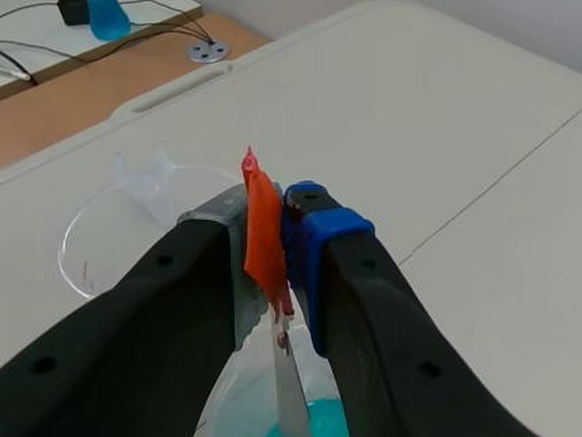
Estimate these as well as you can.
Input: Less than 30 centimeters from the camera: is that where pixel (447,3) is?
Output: No
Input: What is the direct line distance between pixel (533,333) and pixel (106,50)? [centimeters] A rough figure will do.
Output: It comes to 87 centimeters.
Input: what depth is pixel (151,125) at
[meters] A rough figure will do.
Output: Maybe 0.45 meters.
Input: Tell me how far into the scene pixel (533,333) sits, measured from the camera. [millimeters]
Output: The depth is 304 millimeters.
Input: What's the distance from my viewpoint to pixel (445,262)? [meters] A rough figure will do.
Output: It's 0.34 meters away.
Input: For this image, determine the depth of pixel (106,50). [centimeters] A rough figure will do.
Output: Roughly 95 centimeters.
